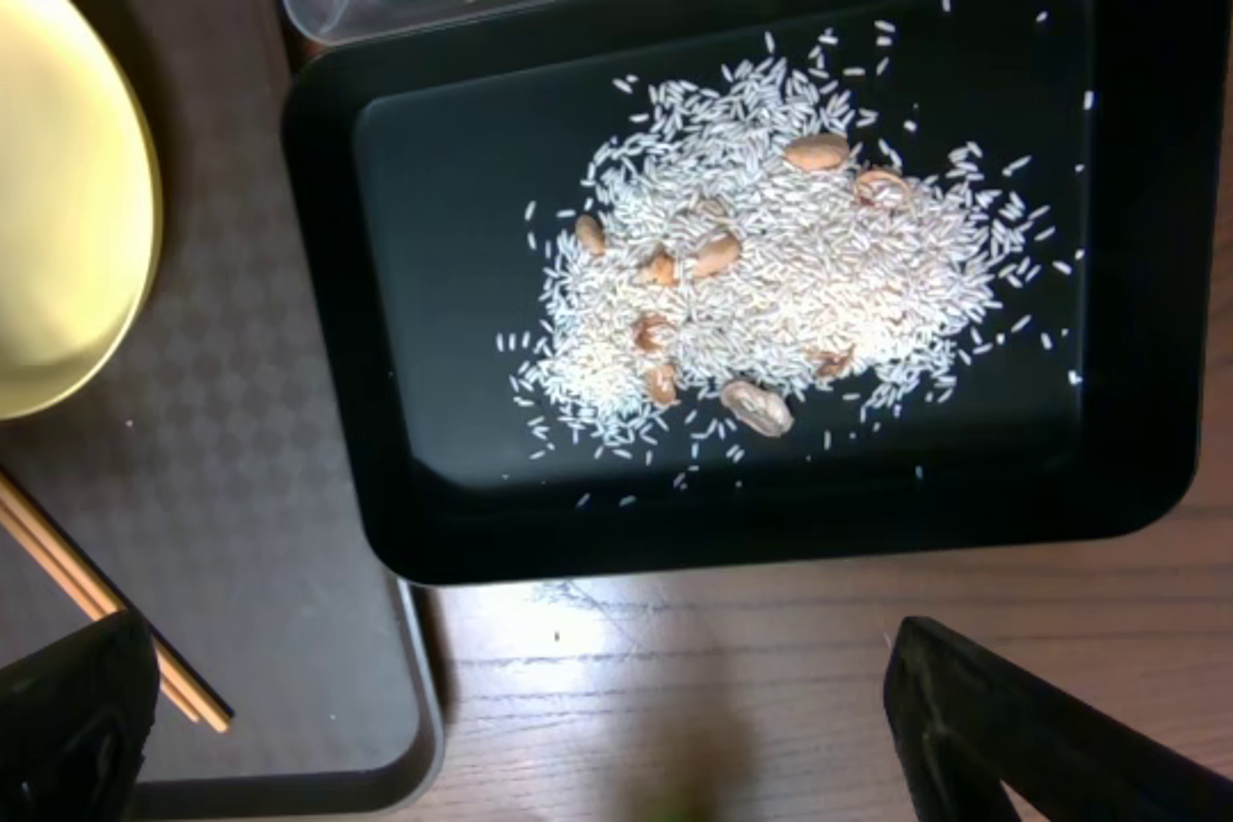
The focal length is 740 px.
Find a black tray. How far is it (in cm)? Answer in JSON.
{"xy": [450, 122], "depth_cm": 26.7}
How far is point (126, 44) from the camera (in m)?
0.276
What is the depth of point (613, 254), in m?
0.270
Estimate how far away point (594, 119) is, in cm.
26.0
